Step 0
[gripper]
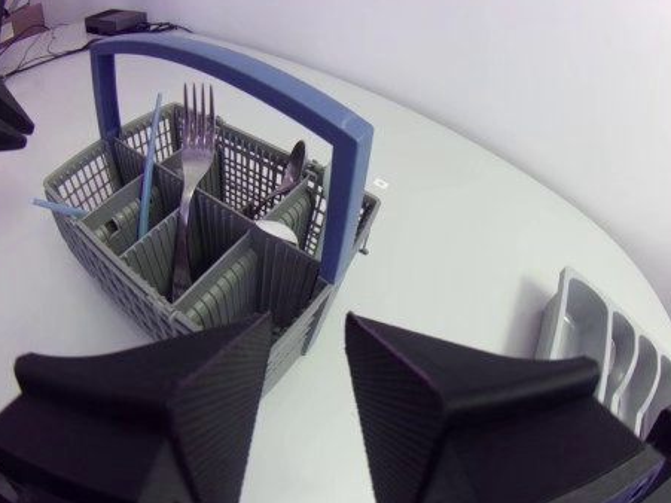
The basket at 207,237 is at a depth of 0.233 metres.
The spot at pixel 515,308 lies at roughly 0.357 metres from the camera.
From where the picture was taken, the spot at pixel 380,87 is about 0.630 metres away.
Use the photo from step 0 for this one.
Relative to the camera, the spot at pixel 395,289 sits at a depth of 0.341 metres.
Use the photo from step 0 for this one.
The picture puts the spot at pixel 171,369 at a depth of 0.054 metres.
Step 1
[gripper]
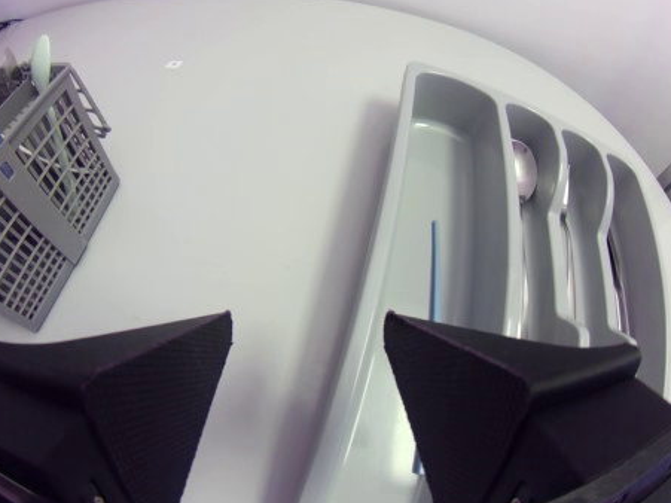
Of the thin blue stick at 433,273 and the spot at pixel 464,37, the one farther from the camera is the spot at pixel 464,37.
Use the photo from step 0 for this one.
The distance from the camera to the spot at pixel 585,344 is 0.317 metres.
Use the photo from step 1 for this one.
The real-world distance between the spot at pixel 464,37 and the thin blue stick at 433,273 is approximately 0.426 metres.
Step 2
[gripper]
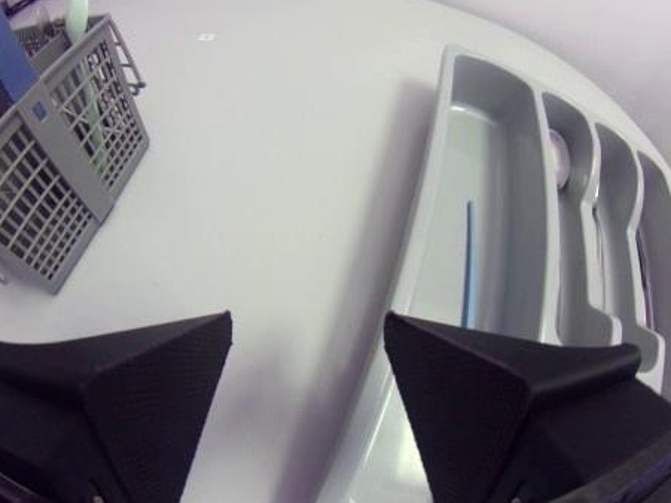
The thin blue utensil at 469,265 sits 0.213 metres from the camera.
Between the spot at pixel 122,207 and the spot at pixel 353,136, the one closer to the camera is the spot at pixel 122,207.
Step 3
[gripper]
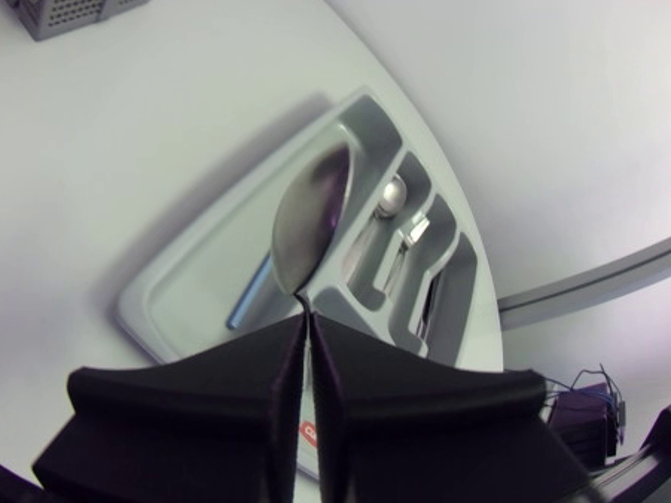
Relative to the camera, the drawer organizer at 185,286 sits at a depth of 0.209 metres.
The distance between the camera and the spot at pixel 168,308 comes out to 0.196 metres.
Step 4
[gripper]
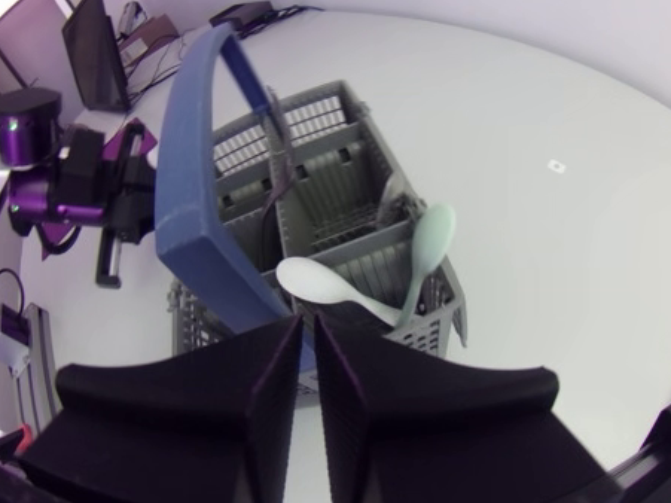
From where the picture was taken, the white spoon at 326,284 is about 0.198 metres away.
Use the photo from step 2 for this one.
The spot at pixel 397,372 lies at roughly 0.101 metres from the camera.
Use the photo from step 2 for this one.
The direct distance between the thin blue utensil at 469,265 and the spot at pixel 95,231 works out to 0.259 metres.
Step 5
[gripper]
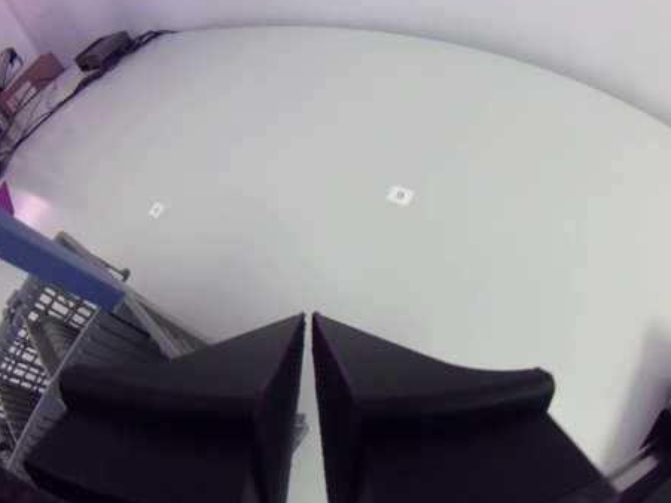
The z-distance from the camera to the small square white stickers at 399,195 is 0.259 metres.
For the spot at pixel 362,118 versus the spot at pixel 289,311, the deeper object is the spot at pixel 362,118.
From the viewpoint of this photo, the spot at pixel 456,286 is 0.214 metres away.
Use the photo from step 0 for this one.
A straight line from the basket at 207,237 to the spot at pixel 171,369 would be 0.192 metres long.
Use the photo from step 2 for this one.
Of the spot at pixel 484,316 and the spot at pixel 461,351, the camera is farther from the spot at pixel 484,316.
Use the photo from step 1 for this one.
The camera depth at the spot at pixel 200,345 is 0.084 metres.
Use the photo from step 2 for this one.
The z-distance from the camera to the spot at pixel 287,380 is 0.174 metres.
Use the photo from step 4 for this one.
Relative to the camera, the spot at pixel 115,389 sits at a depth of 0.040 metres.
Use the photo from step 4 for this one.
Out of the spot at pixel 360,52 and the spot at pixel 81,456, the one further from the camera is the spot at pixel 360,52.
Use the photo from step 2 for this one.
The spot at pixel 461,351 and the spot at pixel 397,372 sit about 0.038 metres from each other.
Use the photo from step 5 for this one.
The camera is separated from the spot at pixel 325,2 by 0.415 metres.
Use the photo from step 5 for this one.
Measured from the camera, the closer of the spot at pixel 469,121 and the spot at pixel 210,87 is the spot at pixel 469,121.
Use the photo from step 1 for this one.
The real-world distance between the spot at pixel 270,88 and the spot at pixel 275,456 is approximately 0.314 metres.
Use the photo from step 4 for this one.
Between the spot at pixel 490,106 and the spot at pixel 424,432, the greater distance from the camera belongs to the spot at pixel 490,106.
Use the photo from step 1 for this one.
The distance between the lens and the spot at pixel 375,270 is 0.173 metres.
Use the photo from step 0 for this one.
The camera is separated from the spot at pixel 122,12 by 0.695 metres.
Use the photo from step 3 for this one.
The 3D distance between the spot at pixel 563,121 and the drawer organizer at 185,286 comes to 0.731 metres.
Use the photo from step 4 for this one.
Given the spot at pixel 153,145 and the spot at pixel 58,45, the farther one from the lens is the spot at pixel 58,45.
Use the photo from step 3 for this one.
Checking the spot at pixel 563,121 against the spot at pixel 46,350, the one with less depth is the spot at pixel 46,350.
